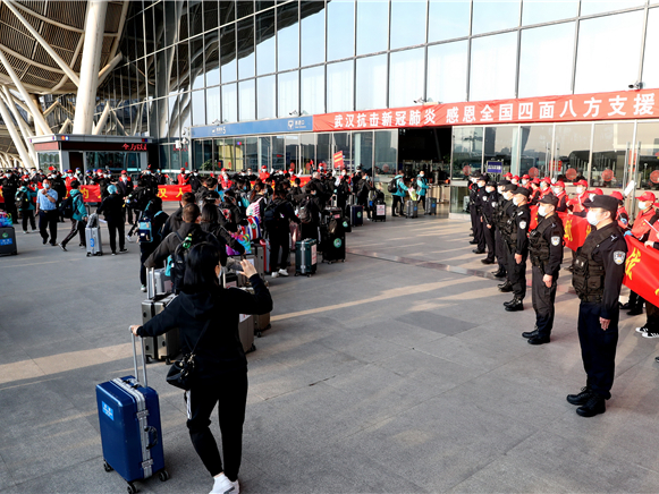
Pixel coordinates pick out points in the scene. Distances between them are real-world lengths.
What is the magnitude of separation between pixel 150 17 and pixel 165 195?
64.7 ft

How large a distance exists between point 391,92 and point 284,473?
2172 cm

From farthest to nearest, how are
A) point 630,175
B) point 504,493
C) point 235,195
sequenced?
point 630,175, point 235,195, point 504,493

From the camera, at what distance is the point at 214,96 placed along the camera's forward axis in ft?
110

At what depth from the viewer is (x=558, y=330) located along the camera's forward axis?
24.8ft

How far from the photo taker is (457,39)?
20837 mm

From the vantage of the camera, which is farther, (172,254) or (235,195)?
(235,195)

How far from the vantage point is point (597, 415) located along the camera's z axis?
4931mm

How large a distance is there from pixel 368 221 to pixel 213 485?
56.6 feet

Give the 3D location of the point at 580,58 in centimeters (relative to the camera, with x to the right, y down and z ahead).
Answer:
(865, -652, 1716)

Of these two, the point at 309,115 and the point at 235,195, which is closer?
the point at 235,195

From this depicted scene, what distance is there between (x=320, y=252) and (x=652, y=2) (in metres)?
12.9

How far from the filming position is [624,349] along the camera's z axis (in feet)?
22.3

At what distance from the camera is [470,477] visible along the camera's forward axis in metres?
3.92

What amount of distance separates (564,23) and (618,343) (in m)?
14.6

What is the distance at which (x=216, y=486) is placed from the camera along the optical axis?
11.8ft

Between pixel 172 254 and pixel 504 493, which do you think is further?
pixel 172 254

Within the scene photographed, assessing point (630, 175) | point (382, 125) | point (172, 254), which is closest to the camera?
point (172, 254)

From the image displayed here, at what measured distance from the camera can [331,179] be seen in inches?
722

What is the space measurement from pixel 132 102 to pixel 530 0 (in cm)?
3562

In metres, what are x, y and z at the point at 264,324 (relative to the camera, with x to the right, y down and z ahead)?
(-0.96, 1.15, 7.38)

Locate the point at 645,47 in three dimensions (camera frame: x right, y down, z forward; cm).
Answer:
(987, -625, 1550)

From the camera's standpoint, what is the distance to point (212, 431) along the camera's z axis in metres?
4.72
